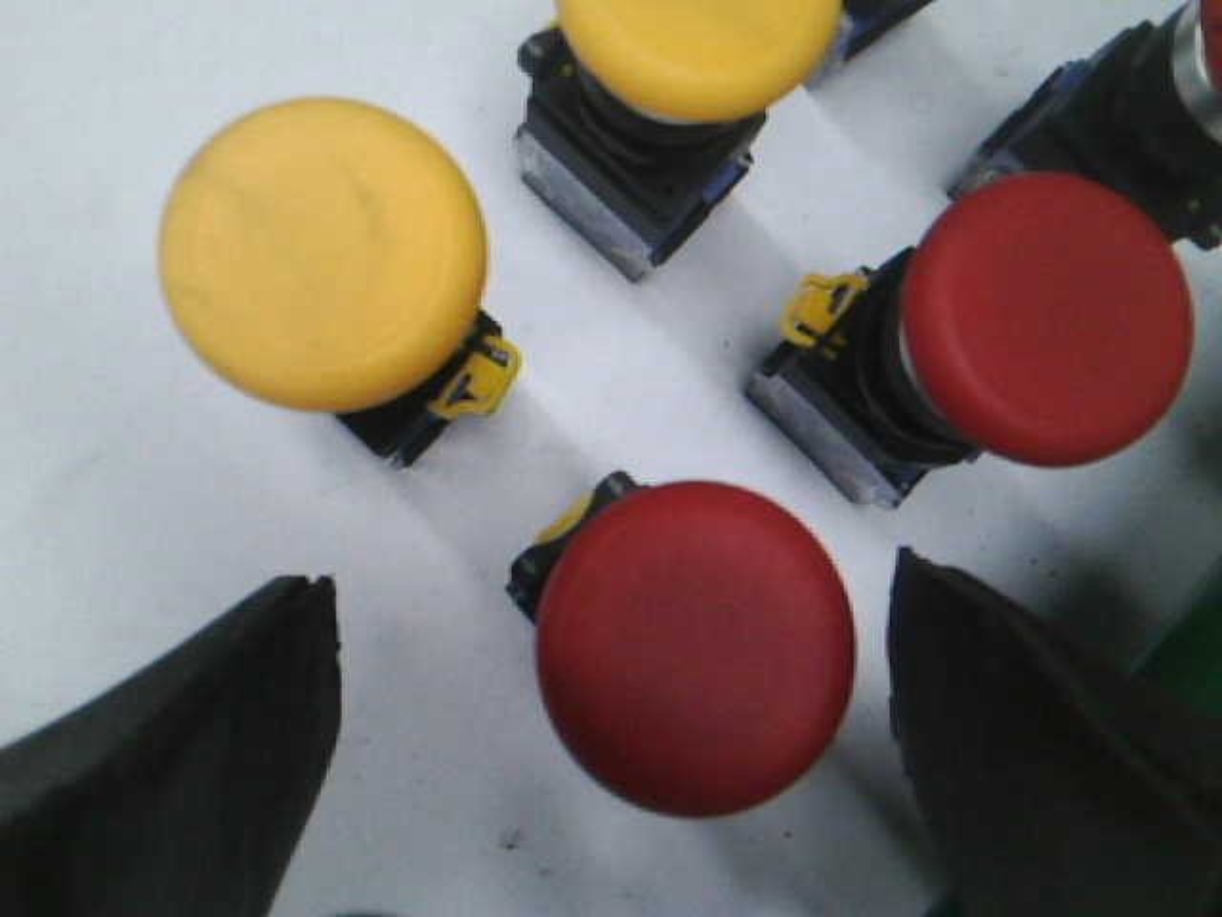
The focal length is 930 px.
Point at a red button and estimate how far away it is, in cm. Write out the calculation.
Position in the image: (697, 621)
Edge pixels: (695, 482), (695, 814)
Apparent size = 814 − 482 = 332 px
Physical size ≈ 3.8 cm
Depth = focal length × physical size / apparent size = 930 × 3.8 / 332 = 10.6 cm
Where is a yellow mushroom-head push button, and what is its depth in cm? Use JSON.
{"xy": [652, 90], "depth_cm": 11.9}
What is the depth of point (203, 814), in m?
0.081
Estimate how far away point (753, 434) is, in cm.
19.1
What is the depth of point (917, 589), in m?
0.113
